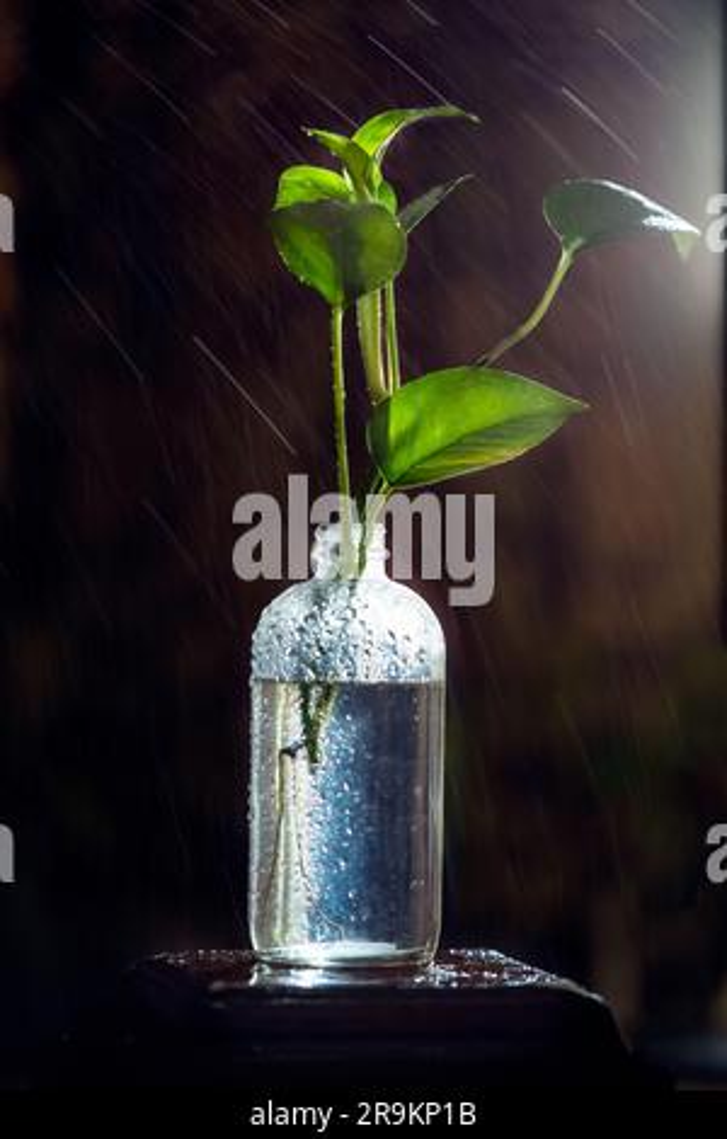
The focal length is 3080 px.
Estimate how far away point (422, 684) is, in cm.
100.1
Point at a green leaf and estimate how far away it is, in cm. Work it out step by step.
Location: (461, 422)
Endpoints: (369, 447), (580, 401)
Span in the image = √((580 - 369)² + (447 - 401)²) = 216 px
Real span ≈ 6.9 cm
Distance = focal length · real span / span in the image = 3080 · 6.9 / 216 = 98.4 cm
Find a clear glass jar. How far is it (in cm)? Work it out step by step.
Location: (347, 769)
Endpoints: (338, 527), (342, 963)
Span in the image = √((342 - 338)² + (963 - 527)²) = 436 px
Real span ≈ 14.0 cm
Distance = focal length · real span / span in the image = 3080 · 14.0 / 436 = 98.9 cm
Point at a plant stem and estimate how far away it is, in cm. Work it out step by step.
Location: (340, 430)
Endpoints: (335, 306), (345, 575)
Span in the image = √((345 - 335)² + (575 - 306)²) = 269 px
Real span ≈ 8.9 cm
Distance = focal length · real span / span in the image = 3080 · 8.9 / 269 = 101.9 cm
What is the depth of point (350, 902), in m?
0.98
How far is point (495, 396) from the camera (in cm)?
98.5
